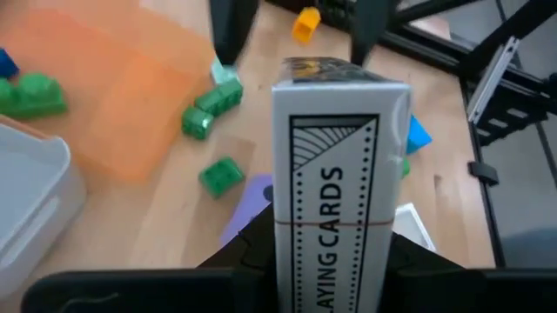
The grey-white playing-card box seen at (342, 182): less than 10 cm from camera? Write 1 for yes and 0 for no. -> 1
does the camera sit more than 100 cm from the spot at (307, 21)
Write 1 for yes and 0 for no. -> 0
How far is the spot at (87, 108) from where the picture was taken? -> About 32.1 cm.
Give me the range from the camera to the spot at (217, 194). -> It's about 31.1 cm away.
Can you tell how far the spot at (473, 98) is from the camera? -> The spot at (473, 98) sits about 52.5 cm away.
